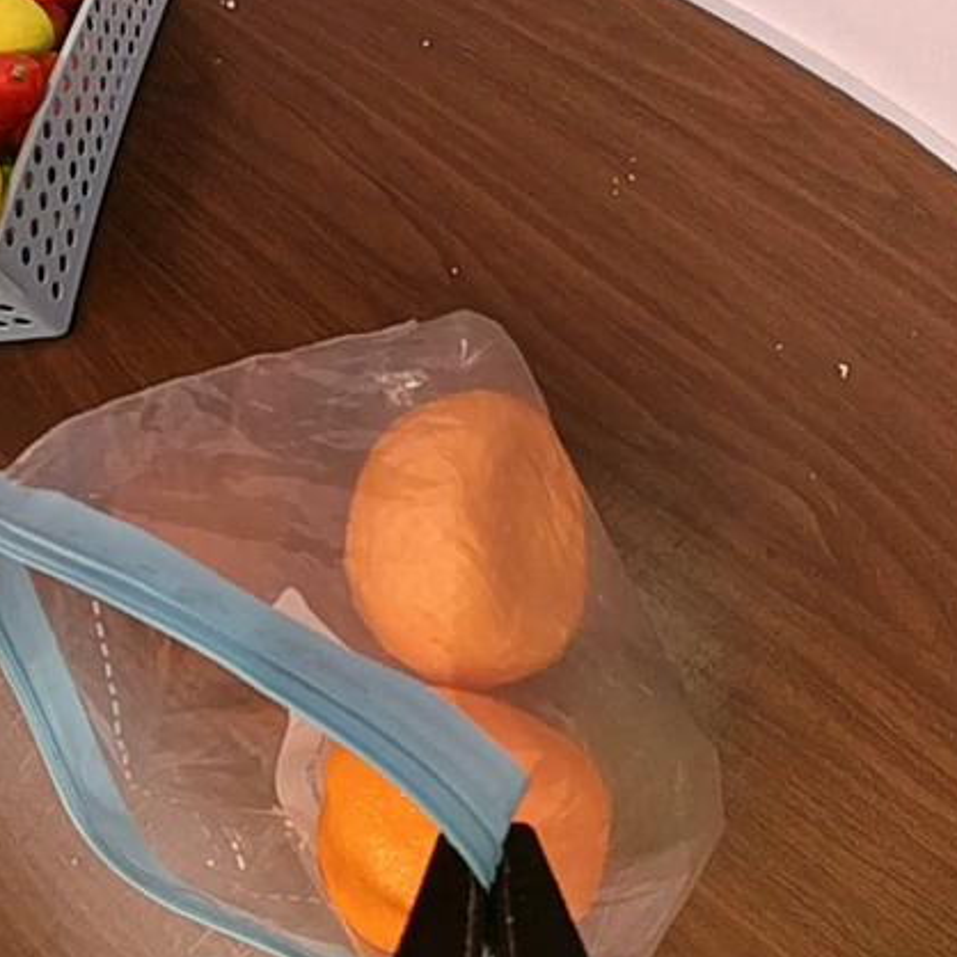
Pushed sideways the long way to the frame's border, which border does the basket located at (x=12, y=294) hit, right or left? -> right
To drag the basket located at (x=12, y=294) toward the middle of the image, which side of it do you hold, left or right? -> right
